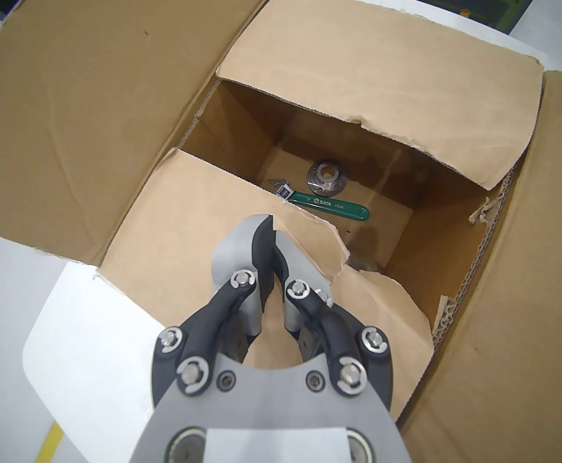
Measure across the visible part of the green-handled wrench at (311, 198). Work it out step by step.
Real span: about 13.4 cm
Endpoints: (276, 187), (368, 217)
Span in pixels = sqrt((368 - 276)^2 + (217 - 187)^2) = 97 px
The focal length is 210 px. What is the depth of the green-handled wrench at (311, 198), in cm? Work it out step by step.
Depth = focal length * real span / span in pixels = 210 * 13.4 / 97 = 29.0 cm
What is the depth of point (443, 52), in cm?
13.6
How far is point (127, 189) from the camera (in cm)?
16.4
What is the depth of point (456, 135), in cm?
12.6
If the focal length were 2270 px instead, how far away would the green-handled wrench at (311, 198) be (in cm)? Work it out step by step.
Depth = focal length * real span / span in pixels = 2270 * 13.4 / 97 = 313.6 cm
